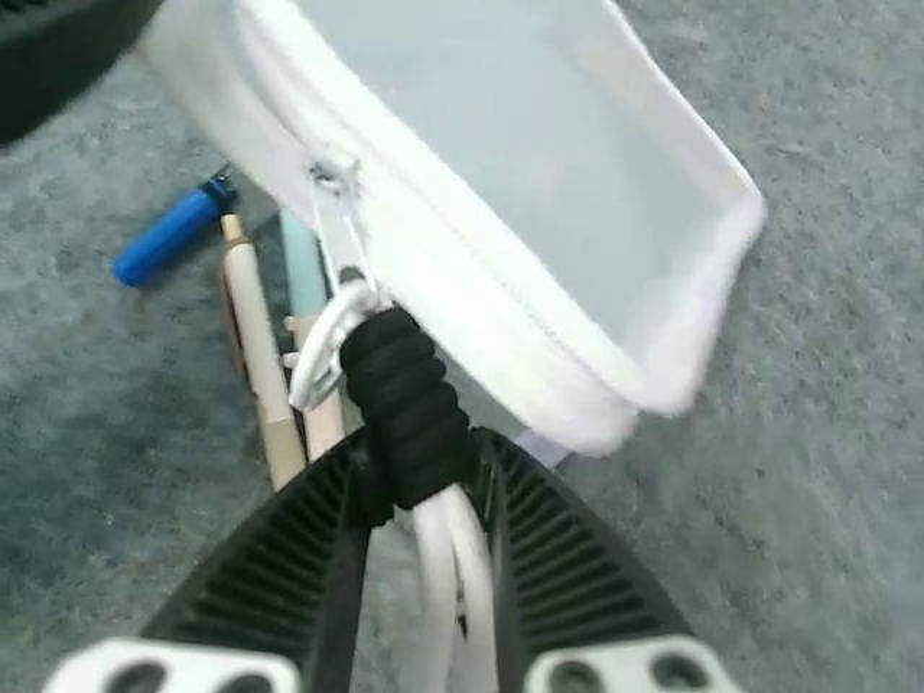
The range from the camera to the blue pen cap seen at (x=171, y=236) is 22.9 centimetres.
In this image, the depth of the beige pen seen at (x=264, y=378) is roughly 21.6 centimetres.
